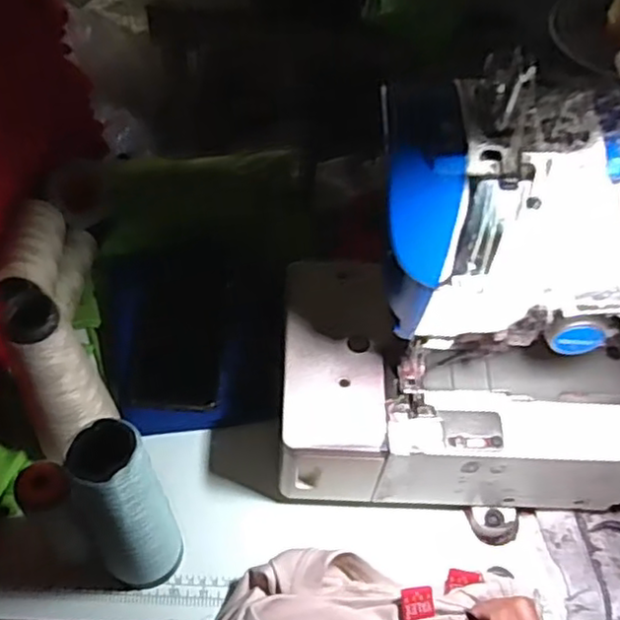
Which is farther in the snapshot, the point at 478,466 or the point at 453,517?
the point at 453,517

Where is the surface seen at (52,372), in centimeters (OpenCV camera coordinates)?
(-18.8, 4.8, 47.3)

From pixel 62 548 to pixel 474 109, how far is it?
1.302 ft

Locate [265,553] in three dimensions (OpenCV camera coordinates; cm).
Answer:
(-3.7, 20.6, 52.6)

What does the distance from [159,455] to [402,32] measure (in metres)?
1.122

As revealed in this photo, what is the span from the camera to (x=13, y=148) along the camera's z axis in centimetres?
65.8

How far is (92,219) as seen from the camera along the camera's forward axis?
2.211 feet

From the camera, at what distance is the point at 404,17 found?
1.467 metres

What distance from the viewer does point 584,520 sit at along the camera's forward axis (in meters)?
0.558

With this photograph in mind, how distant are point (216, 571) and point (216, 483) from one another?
81 millimetres

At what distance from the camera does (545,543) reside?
54.5 centimetres

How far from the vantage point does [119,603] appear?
486mm

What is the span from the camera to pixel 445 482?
1.714 ft

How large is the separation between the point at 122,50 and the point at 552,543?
69.63 inches

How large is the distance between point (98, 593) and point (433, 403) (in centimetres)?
30.4

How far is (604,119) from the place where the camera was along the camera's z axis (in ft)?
1.221

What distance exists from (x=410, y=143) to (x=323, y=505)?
0.316 metres

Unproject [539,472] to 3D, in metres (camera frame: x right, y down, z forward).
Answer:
(0.184, 0.137, 0.544)

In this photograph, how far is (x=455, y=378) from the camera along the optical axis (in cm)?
52.5
